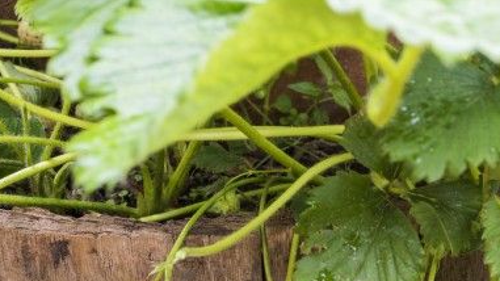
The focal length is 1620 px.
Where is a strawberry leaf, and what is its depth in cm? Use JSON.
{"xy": [198, 54], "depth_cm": 46.6}
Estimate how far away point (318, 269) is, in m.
0.64
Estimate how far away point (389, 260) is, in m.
0.64
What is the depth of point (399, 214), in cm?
64.6
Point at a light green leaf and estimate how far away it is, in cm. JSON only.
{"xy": [467, 5], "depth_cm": 44.5}
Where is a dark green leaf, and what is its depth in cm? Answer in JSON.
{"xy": [356, 260], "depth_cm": 63.6}
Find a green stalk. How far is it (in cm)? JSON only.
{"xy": [268, 209], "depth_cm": 63.6}
